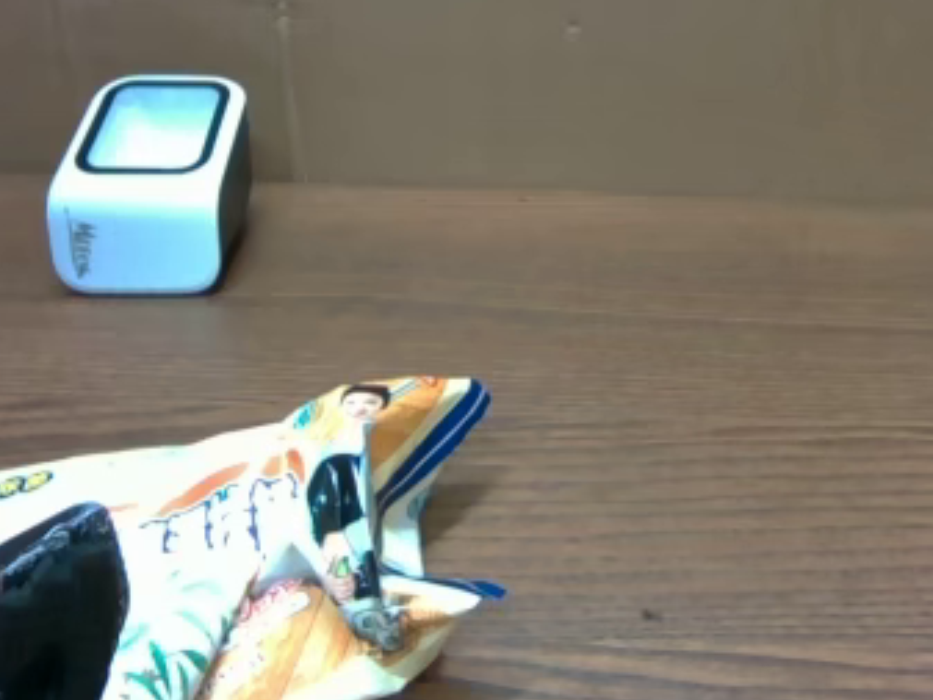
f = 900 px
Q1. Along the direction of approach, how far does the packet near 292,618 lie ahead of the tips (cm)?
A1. 12.0 cm from the fingertips.

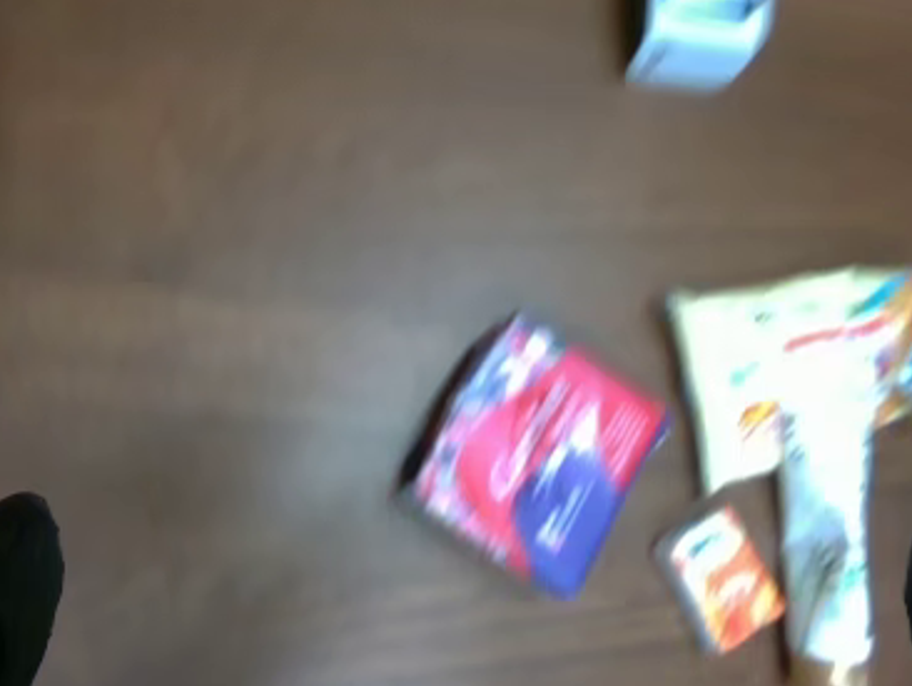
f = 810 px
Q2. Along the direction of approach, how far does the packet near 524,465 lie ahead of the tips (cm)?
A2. 29.9 cm from the fingertips.

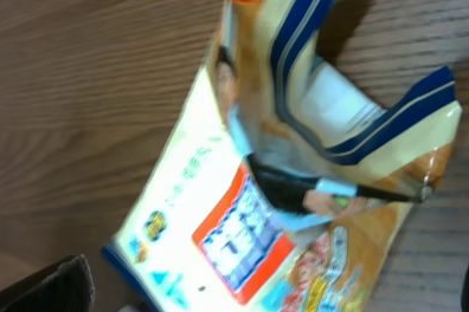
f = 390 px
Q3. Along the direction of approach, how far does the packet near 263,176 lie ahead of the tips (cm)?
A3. 2.4 cm from the fingertips.

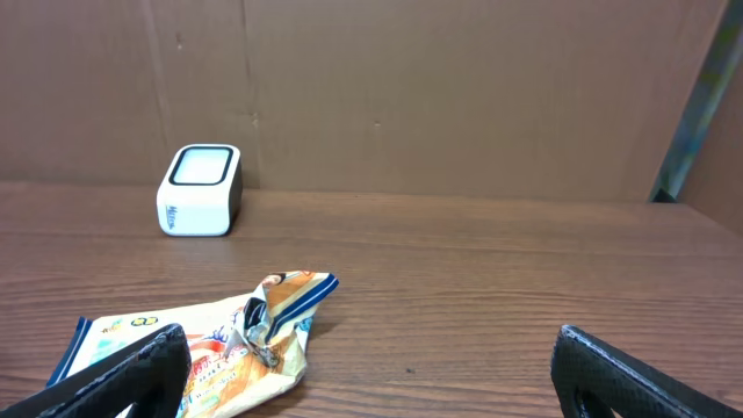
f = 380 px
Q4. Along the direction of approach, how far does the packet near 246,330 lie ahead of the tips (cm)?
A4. 14.0 cm from the fingertips.

